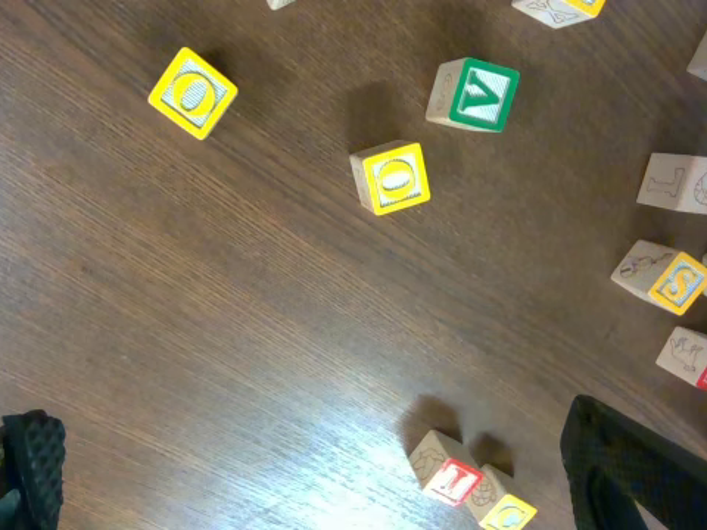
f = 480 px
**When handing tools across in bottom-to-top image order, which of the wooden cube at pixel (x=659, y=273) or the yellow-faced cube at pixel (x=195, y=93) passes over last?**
the yellow-faced cube

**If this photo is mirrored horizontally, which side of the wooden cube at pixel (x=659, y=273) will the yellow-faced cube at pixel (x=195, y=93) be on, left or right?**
right

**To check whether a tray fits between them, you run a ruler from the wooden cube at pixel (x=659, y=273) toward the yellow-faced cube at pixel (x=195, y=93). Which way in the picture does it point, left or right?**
left

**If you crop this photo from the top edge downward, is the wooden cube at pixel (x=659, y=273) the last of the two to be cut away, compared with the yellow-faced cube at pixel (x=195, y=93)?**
yes

